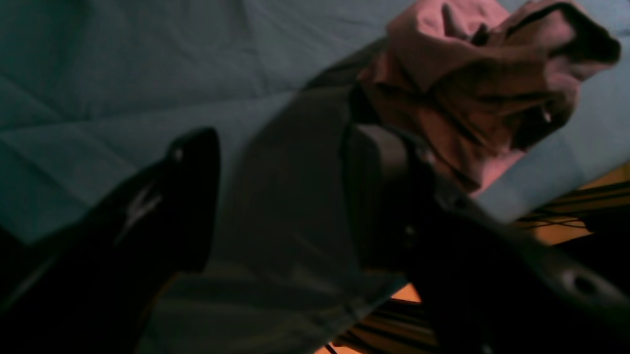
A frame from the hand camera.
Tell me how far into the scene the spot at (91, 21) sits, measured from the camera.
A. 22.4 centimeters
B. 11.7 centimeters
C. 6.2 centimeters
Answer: A.
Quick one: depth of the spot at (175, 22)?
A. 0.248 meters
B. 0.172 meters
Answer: A.
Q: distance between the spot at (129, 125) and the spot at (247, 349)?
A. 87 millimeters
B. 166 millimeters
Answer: B.
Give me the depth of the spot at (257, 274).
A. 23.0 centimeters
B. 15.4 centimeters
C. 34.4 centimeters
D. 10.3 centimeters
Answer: A.
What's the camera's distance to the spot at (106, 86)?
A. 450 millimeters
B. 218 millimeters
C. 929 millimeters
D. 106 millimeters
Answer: B.
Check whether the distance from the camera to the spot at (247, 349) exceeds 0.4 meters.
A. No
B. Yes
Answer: A.
